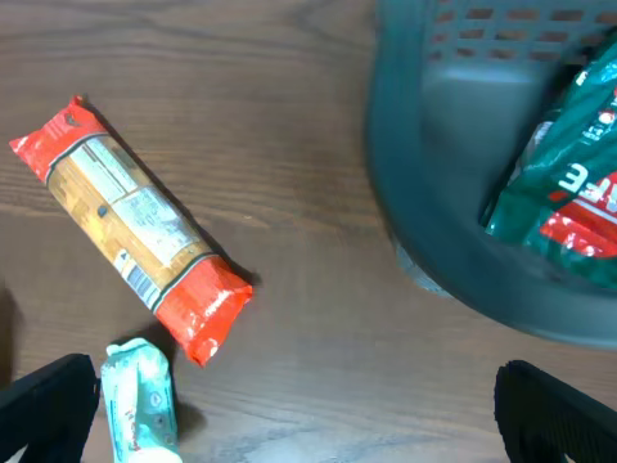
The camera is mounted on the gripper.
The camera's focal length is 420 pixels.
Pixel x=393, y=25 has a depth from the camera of 15.1 centimetres.
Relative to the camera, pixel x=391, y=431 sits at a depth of 37.2 centimetres.
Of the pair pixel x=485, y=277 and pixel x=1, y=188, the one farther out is pixel x=1, y=188.
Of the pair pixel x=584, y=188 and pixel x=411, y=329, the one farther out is pixel x=411, y=329.
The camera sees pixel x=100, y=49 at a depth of 48.3 centimetres.
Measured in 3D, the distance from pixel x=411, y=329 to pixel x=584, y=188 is 18.3 centimetres.
